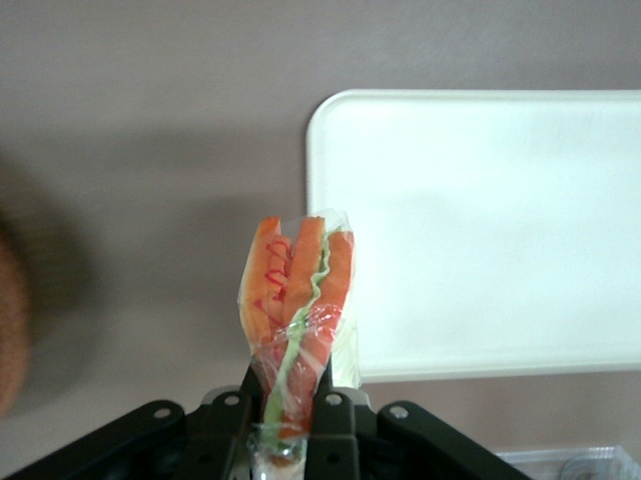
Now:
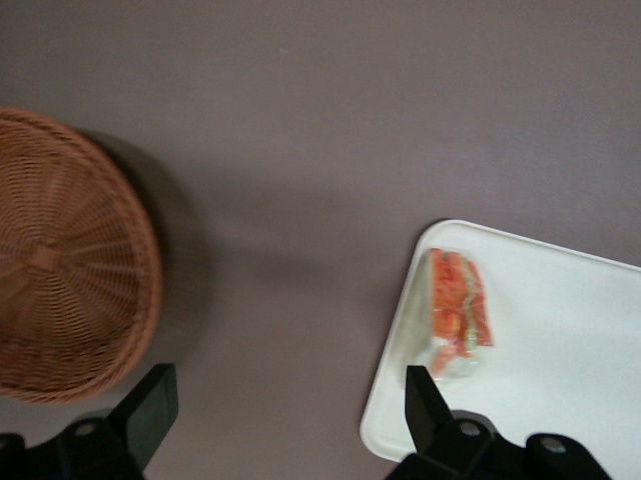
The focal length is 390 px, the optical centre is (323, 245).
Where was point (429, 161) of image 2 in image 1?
[290, 24]
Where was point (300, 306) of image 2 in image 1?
[199, 250]
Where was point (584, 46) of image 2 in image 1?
out of view
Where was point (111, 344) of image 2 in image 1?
out of view
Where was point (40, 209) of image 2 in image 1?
out of view
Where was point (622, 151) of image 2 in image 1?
out of view
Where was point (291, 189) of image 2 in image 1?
[132, 110]
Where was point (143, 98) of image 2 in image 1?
out of view
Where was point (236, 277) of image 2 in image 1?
[111, 239]
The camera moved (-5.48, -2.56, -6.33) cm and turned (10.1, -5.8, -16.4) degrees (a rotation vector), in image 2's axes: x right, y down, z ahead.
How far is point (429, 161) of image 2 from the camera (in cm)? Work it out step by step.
Match in image 1: (290, 24)
Lens distortion: small
Corrected for the turn = (290, 24) rotated by (-10.1, 5.8, 16.4) degrees = (380, 111)
Shift in y = 111 - 161 = -50 px
Pixels from centre = 111 - 245 = -134 px
Depth = (focal length · move down - pixels from centre · move ahead) / shift = (390 · (-2.56) - (-134) · (-6.33)) / (-50) = (-998.4 - 848.22) / (-50) = -1846.62 / (-50) = 36.9 cm
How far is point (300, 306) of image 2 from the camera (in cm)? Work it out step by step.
Match in image 1: (199, 250)
Lens distortion: small
Corrected for the turn = (199, 250) rotated by (-10.1, 5.8, 16.4) degrees = (234, 288)
Shift in x = 234 - 300 = -66 px
Pixels from centre = 234 - 323 = -89 px
Depth = (focal length · move right - pixels from centre · move ahead) / shift = (390 · (-5.48) - (-89) · (-6.33)) / (-66) = (-2137.2 - 563.37) / (-66) = -2700.57 / (-66) = 40.9 cm
